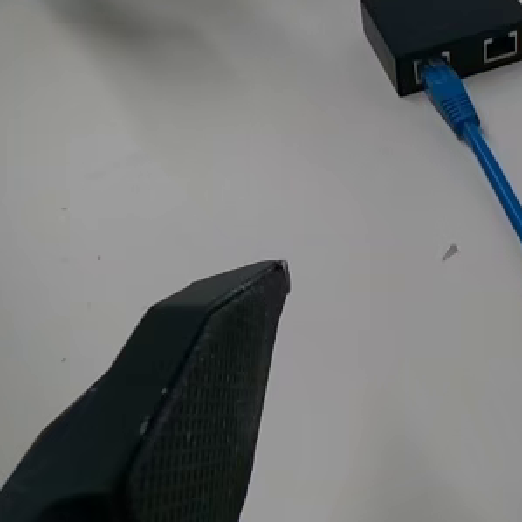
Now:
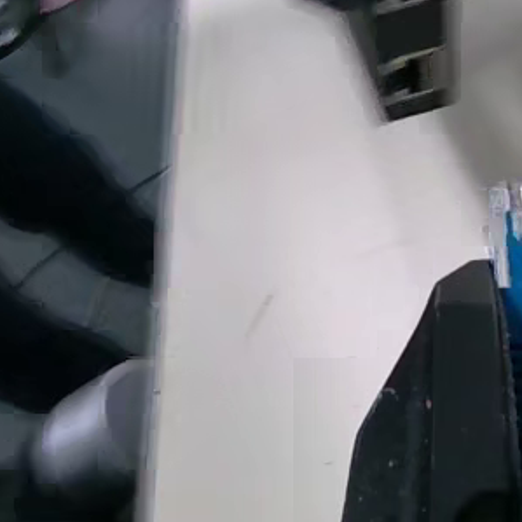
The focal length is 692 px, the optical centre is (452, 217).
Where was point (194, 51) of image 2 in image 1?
out of view
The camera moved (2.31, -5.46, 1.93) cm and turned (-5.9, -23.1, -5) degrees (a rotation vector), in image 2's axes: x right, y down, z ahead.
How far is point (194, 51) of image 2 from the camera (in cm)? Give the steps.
In image 1: out of view, so can't triangulate
Estimated depth ≈ 34.0 cm
